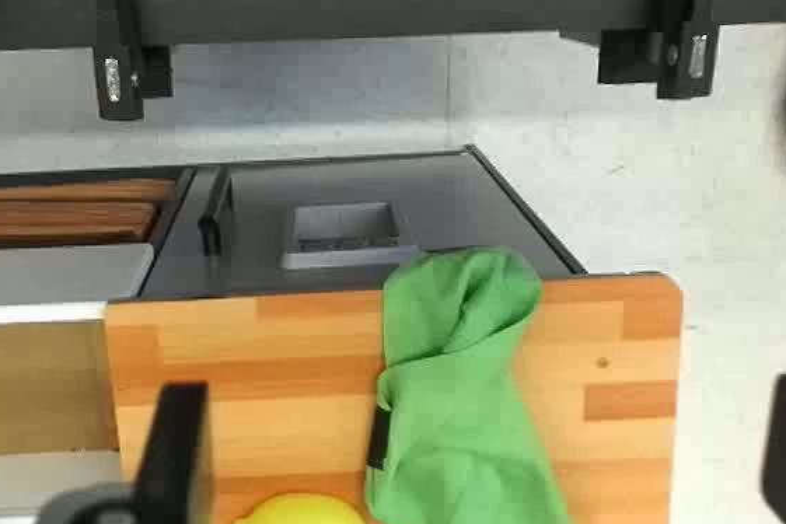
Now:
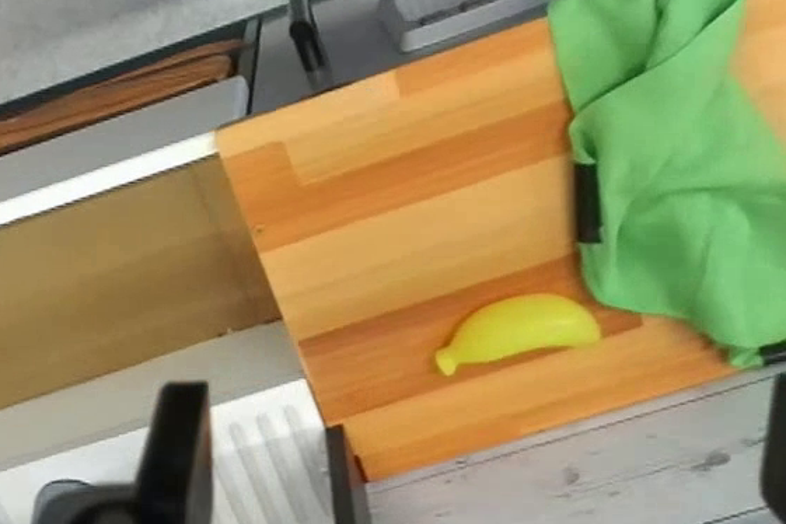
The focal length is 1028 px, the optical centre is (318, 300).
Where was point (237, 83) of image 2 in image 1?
[144, 251]
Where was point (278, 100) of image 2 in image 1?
[166, 288]
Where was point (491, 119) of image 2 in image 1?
[322, 353]
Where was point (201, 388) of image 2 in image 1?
on the gripper
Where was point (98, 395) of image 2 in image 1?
out of view
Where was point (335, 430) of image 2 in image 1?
out of view
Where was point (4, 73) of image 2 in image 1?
out of view
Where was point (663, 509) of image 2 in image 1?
out of view
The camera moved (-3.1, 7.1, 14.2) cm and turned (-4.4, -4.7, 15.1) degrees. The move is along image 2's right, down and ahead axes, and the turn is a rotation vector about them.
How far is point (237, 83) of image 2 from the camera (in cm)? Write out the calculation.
Same point in image 1: (144, 251)
Lens distortion: small
With the camera's turn undone = (144, 251) rotated by (4.4, 4.7, -15.1) degrees = (211, 209)
Parallax in y = 209 - 83 = 126 px
Pixels from centre = 209 - 300 = -91 px
Depth = (focal length * move down - pixels from centre * move ahead) / parallax = (1028 * 7.1 - (-91) * 14.2) / 126 = (7298.8 - (-1292.2)) / 126 = 8591 / 126 = 68.2 cm
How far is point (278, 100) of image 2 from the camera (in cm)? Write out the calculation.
Same point in image 1: (166, 288)
Lens distortion: small
With the camera's turn undone = (166, 288) rotated by (4.4, 4.7, -15.1) degrees = (242, 239)
Parallax in y = 239 - 100 = 139 px
Pixels from centre = 239 - 300 = -61 px
Depth = (focal length * move down - pixels from centre * move ahead) / parallax = (1028 * 7.1 - (-61) * 14.2) / 139 = (7298.8 - (-866.2)) / 139 = 8165 / 139 = 58.7 cm
